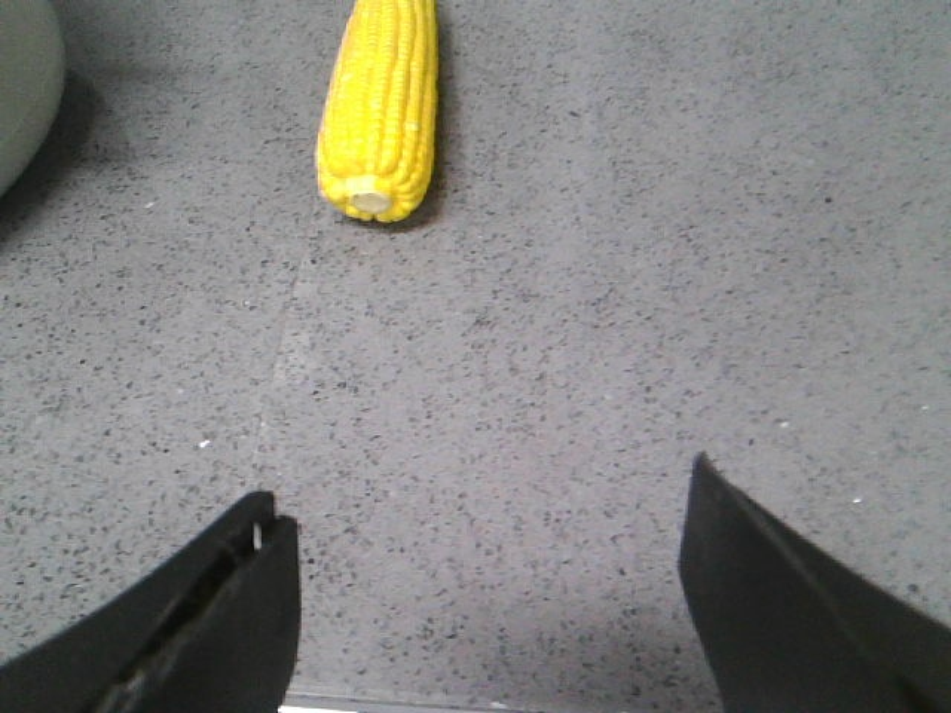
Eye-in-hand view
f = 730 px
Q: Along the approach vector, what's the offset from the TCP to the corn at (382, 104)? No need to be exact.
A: Approx. 24 cm.
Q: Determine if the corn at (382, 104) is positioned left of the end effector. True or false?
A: True.
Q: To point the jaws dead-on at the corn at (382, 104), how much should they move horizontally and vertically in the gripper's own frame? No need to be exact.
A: Left: 4 cm, up: 5 cm.
